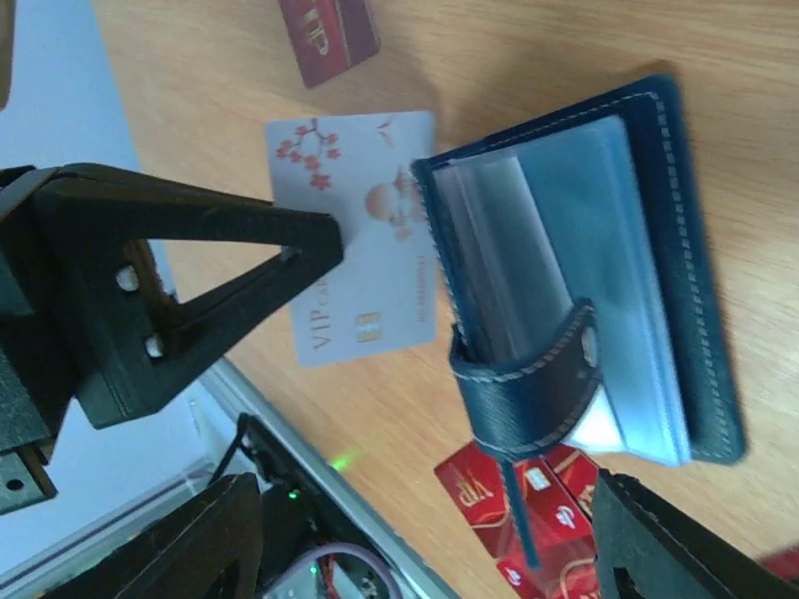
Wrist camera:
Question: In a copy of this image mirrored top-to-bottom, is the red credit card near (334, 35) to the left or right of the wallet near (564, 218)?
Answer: left

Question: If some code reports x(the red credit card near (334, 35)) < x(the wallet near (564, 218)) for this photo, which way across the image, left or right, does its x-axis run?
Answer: right

